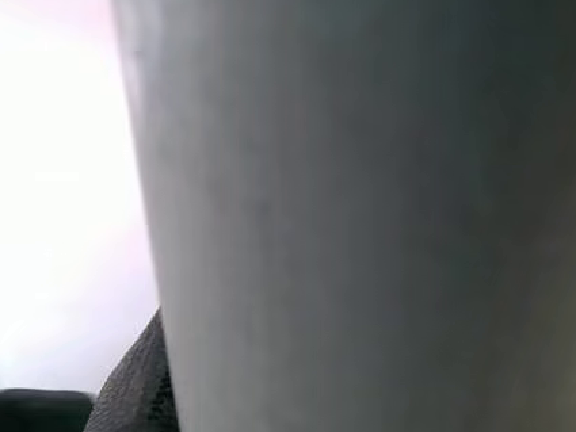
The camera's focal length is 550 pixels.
Depth to the leg at [404, 190], please. Give it in cm. A rough figure will do. Spell it out. Four centimetres
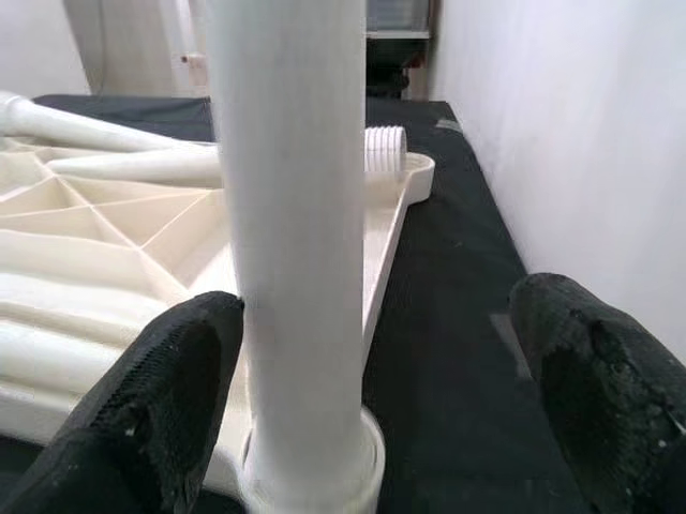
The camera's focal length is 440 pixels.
Depth to point [323, 314], please. Give it in cm. A rough figure will do. Spell it out. Ten centimetres
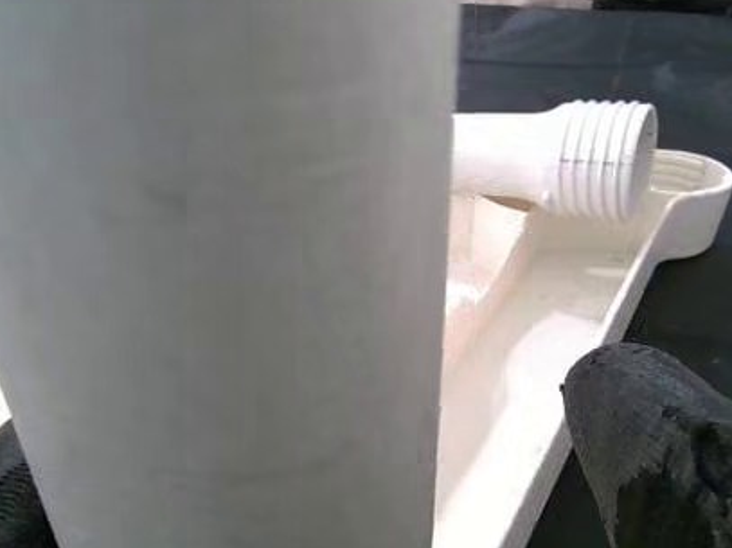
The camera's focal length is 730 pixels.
Depth to the leg at [211, 247], please. Give it in cm. A rough figure will do. Spell it out. Five centimetres
